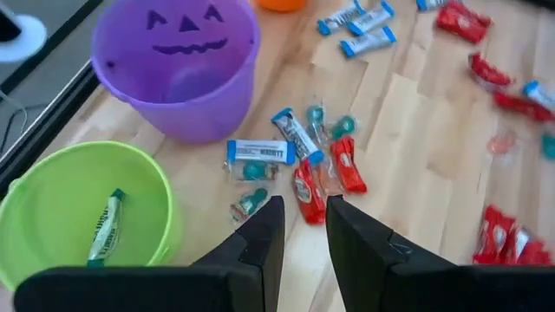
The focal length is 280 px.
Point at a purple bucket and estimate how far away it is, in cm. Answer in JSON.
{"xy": [176, 46], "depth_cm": 39.8}
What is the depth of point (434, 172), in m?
0.40
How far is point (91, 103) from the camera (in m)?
0.41
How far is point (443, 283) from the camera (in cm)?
4.1
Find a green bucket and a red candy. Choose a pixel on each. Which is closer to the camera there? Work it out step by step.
Green bucket: pixel (55, 202), depth ≈ 28.5 cm
Red candy: pixel (309, 198), depth ≈ 36.3 cm
Compare the depths: 28.5 < 36.3
Closer: green bucket
